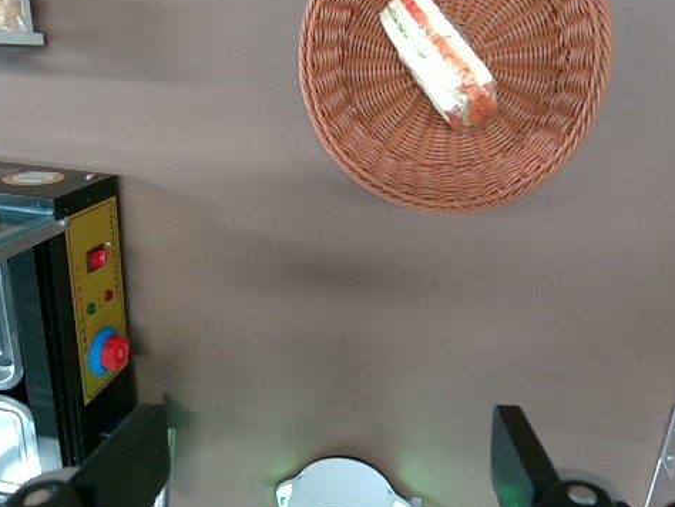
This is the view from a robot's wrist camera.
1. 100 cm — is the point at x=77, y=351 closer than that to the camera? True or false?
True
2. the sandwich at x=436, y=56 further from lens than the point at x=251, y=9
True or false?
False
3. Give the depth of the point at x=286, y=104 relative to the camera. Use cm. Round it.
61 cm
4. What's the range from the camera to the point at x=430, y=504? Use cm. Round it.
77 cm
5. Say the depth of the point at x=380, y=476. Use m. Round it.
0.74 m
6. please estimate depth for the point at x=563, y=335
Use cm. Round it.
64 cm
